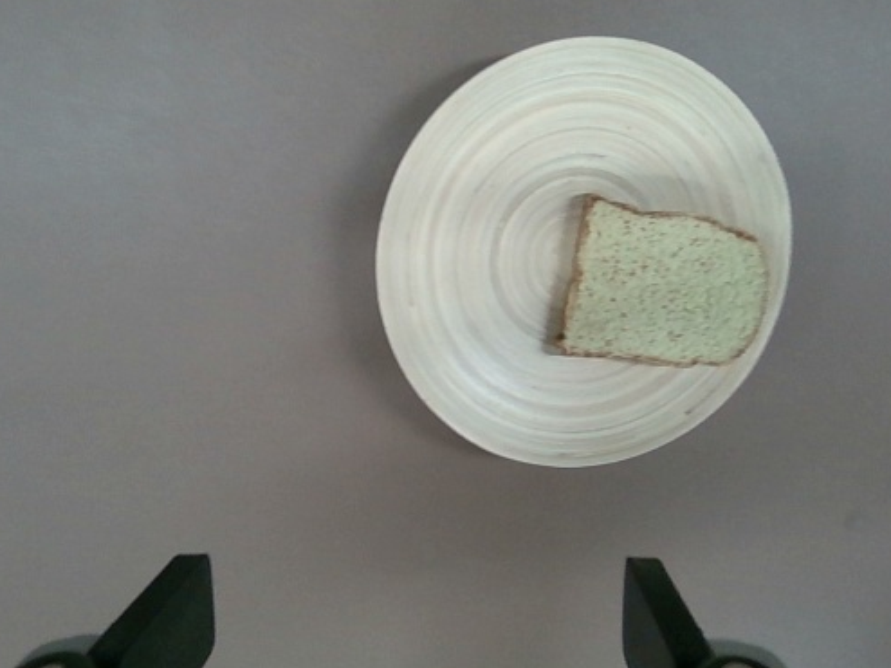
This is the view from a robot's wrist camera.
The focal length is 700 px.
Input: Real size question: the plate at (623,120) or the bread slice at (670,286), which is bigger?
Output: plate
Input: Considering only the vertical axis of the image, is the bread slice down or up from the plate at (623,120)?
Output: down
